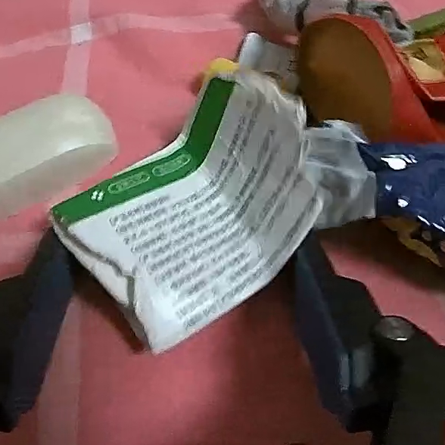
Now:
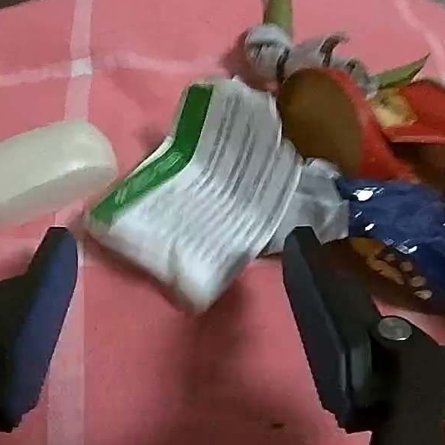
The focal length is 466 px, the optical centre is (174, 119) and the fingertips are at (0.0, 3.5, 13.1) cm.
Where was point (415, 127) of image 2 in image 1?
out of view
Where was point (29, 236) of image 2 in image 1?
[20, 228]
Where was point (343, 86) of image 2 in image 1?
[370, 36]
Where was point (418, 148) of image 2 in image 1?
out of view
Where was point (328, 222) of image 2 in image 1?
[353, 197]
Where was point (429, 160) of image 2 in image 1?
out of view
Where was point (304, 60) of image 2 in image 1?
[326, 6]
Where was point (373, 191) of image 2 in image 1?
[406, 160]
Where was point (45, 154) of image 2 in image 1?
[31, 134]
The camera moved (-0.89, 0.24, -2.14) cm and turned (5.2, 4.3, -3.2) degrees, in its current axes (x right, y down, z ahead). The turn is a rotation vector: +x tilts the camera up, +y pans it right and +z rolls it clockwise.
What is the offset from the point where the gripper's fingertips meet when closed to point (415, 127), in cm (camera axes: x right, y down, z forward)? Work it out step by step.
Match in image 1: out of view, so can't triangulate
Estimated depth ≈ 15.3 cm
Right of the camera ≈ 8.8 cm
Down from the camera ≈ 0.3 cm
Offset = (right, down, depth) − fingertips = (8.8, 0.3, 15.3) − (0.0, 3.5, 13.1) = (8.8, -3.2, 2.2) cm
If I closed now, would that point be between the fingertips? no
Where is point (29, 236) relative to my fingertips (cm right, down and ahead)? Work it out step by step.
Match in image 1: (20, 228)
Lens distortion: large, but it has little effect on this depth
Corrected for the turn = (20, 228) rotated by (-5.2, -4.3, 3.2) degrees = (-32, 267)
Parallax in x = -32 − 29 = -61 px
Pixels from centre = -32 − 174 = -206 px
Depth = (focal length × move right − pixels from centre × move ahead) ÷ parallax = (466 × (-0.89) − (-206) × (-2.14)) ÷ (-61) = (-414.74 − 440.84) ÷ (-61) = -855.58 ÷ (-61) = 14.0 cm
Right of the camera ≈ -4.6 cm
Down from the camera ≈ 3.7 cm
Offset = (right, down, depth) − fingertips = (-4.6, 3.7, 14.0) − (0.0, 3.5, 13.1) = (-4.6, 0.2, 0.9) cm
If I closed now, would that point be between the fingertips? maybe
